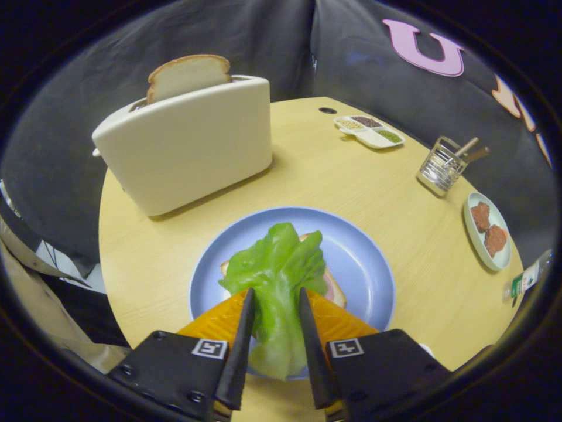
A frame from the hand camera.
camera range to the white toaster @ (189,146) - 0.183 m
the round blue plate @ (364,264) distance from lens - 0.190 m
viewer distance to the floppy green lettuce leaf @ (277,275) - 0.136 m
